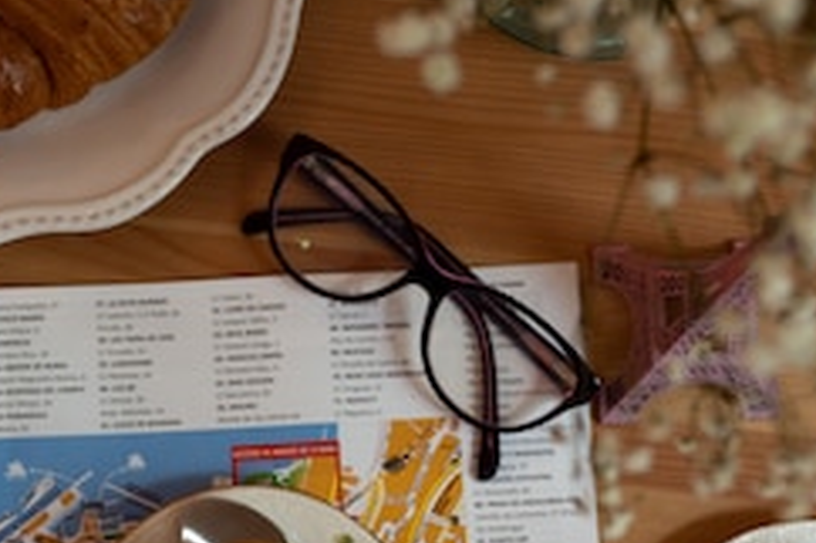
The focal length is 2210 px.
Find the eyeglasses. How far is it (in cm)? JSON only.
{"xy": [399, 254], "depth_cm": 77.6}
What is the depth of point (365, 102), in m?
0.779
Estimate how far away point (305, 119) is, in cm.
78.0
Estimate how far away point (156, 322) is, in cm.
77.5
